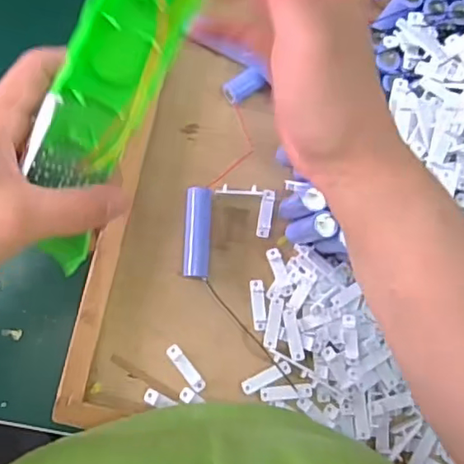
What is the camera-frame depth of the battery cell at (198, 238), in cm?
41.3
